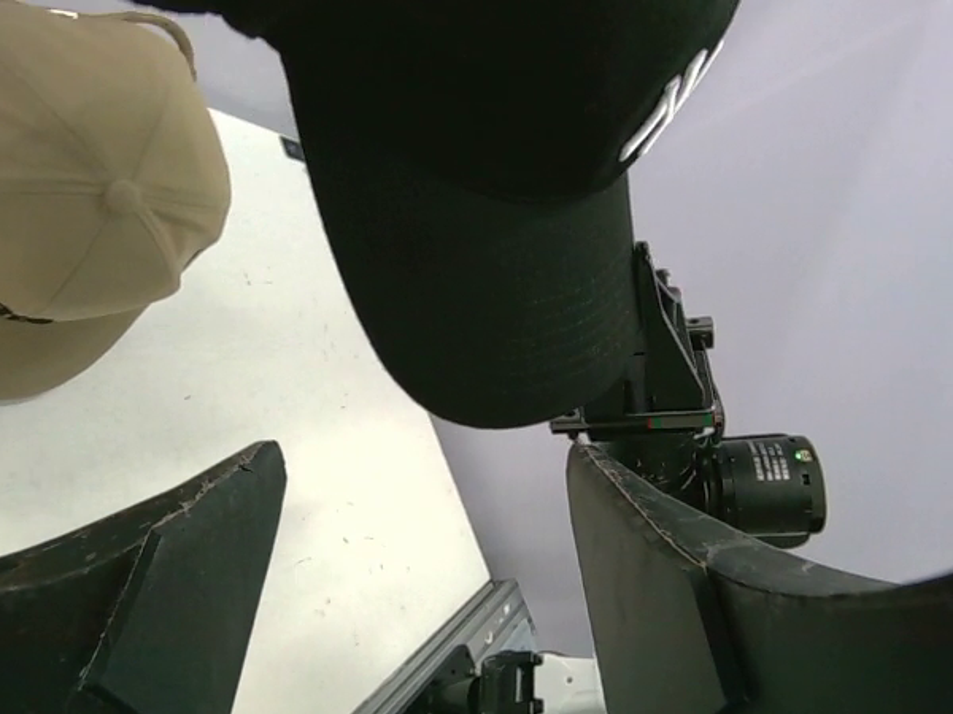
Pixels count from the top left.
Is `depth(the beige cap at 88,167) - depth(the black cap at 474,130)` positive or negative?
Answer: positive
With a barrier placed midway between the black cap at 474,130 and the beige cap at 88,167, which side of it in the image, right or left, would the arm reach to grab the beige cap at 88,167?
Answer: left
When passing the beige cap at 88,167 over to the black cap at 474,130, does the object travel rightward in the photo?
Answer: yes
